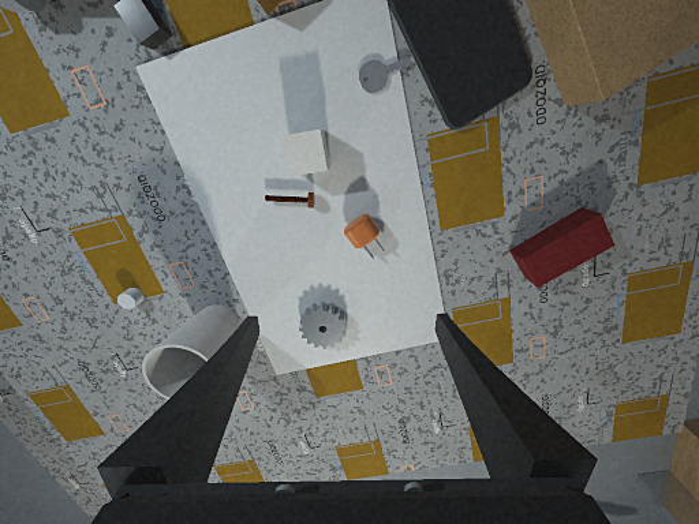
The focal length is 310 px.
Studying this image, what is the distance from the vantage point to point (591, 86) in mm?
222

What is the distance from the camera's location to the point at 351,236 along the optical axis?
0.283m

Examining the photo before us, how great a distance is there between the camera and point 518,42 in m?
0.237

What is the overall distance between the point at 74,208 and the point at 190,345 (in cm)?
18.8

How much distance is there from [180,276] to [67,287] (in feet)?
0.422

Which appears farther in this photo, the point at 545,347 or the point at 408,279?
the point at 545,347

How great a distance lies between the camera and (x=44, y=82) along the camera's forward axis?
0.261 meters

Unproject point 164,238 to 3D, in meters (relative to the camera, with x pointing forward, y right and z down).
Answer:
(0.312, -0.188, -0.024)

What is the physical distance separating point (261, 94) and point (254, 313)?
8.53 inches

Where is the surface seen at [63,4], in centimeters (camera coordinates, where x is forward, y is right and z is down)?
(24.0, -22.4, -20.1)

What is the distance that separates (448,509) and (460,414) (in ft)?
1.212

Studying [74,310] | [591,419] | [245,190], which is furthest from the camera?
[591,419]

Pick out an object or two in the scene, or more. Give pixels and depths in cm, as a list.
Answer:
- phone (464, 53): 24.1 cm
- gear (322, 325): 32.9 cm
- cube (306, 152): 24.7 cm
- key (378, 74): 25.0 cm
- charger (362, 232): 28.0 cm
- cup (193, 337): 27.3 cm

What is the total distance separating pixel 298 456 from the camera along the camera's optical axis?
1.411ft

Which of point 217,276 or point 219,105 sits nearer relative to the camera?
point 219,105

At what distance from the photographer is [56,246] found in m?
0.317

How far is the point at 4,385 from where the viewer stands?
0.391 metres

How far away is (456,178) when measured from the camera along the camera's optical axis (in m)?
0.284
